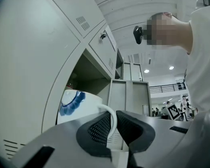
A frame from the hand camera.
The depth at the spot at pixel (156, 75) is 4.992 m.
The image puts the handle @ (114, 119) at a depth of 0.096 m.
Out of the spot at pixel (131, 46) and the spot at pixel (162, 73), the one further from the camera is the spot at pixel (162, 73).
